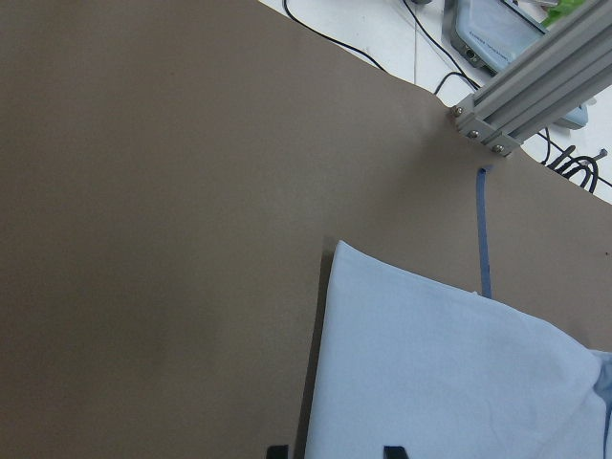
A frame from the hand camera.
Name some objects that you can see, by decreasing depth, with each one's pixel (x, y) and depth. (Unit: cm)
1. gray electronic device: [490, 34], 73.3 cm
2. light blue cloth: [431, 369], 29.8 cm

